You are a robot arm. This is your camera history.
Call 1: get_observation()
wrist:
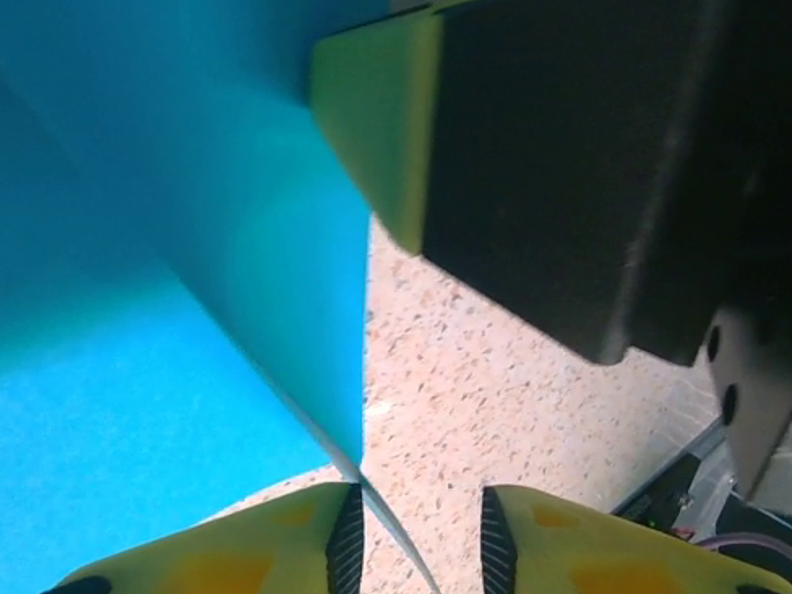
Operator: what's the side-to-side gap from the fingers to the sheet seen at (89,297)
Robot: left by 2.2 inches
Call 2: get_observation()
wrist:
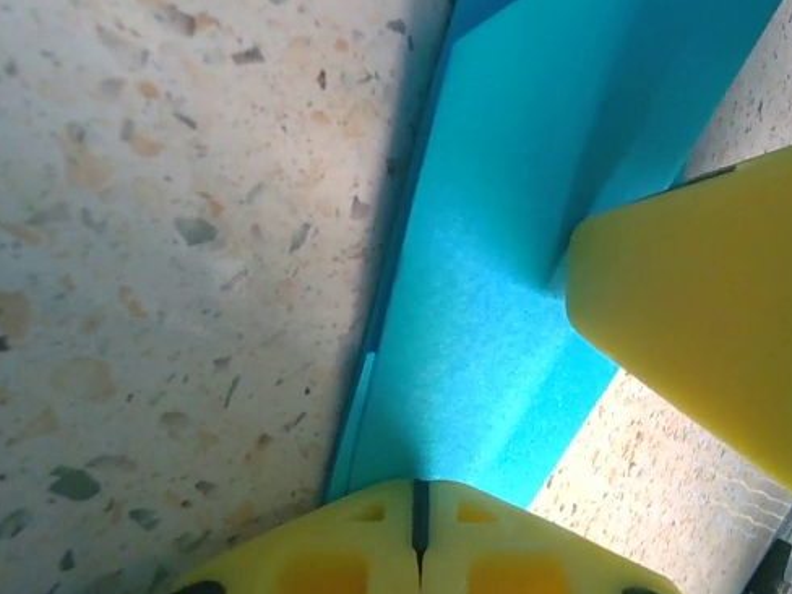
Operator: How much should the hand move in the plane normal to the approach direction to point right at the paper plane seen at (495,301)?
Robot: right by 0.4 inches / up by 1.0 inches
